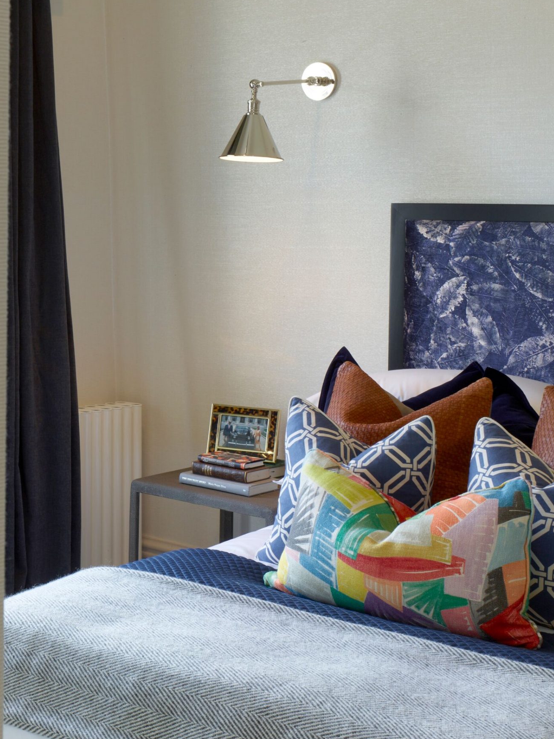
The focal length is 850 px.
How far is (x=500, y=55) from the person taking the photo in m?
2.38

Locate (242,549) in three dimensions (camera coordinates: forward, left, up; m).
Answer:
(1.97, 0.08, -0.42)

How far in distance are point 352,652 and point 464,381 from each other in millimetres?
966

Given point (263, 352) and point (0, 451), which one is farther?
point (263, 352)

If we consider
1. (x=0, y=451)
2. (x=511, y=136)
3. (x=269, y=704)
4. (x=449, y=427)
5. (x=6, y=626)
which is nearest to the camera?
(x=0, y=451)

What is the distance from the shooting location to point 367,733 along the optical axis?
105 centimetres

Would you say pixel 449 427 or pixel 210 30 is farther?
pixel 210 30

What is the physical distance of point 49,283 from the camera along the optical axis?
114 inches

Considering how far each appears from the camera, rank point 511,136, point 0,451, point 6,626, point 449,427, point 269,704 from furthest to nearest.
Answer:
1. point 511,136
2. point 449,427
3. point 6,626
4. point 269,704
5. point 0,451

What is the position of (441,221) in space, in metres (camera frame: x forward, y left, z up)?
(2.51, -0.49, 0.44)

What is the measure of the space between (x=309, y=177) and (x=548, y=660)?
186 centimetres

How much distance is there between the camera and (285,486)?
176cm

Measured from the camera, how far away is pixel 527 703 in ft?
3.68

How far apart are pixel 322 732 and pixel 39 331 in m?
2.10

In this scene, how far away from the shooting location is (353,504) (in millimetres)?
1515

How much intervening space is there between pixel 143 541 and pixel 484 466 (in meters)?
2.01

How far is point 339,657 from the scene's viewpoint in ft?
4.11

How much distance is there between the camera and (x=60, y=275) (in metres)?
2.89

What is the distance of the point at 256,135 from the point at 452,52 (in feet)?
2.03

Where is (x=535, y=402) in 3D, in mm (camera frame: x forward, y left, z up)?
(2123, -648, -84)

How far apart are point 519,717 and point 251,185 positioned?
2171 millimetres

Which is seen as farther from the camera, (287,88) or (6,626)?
(287,88)

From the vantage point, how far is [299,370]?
2.86 meters
